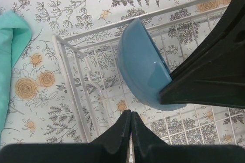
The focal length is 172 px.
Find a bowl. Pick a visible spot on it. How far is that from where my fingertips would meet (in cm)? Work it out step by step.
Where the fingertips would meet: at (130, 114), depth: about 14.9 cm
Bowl: at (140, 71), depth: about 15.6 cm
Ahead = object depth - fingertip depth = 15.6 - 14.9 = 0.7 cm
Right of the fingertips: about 0.9 cm
Down from the fingertips: about -3.9 cm
Total distance = sqrt(ahead^2 + right^2 + down^2) = sqrt(0.7^2 + 0.9^2 + (-3.9)^2) = 4.1 cm
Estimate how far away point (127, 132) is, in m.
0.097
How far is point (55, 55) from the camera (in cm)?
29.9
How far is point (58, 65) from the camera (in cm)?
30.1
